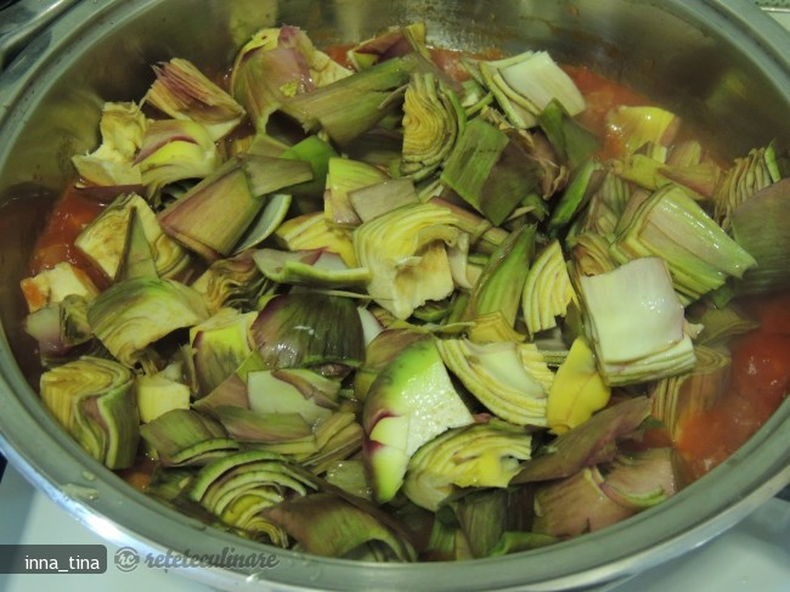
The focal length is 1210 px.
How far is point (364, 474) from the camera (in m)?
0.395
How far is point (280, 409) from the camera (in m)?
0.400
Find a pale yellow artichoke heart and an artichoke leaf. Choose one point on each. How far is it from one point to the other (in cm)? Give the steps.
Pale yellow artichoke heart: pixel (407, 255), depth ≈ 42.4 cm
Artichoke leaf: pixel (142, 314), depth ≈ 41.8 cm
Offset across the image ≈ 9.4 cm
Depth offset = 42.4 - 41.8 = 0.6 cm
Total distance = sqrt(offset across the image^2 + depth offset^2) = sqrt(9.4^2 + 0.6^2) = 9.4 cm
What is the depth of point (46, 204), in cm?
47.3
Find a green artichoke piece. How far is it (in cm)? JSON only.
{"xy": [336, 526], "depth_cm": 36.8}
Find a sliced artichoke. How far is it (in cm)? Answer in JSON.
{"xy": [466, 461], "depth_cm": 38.0}
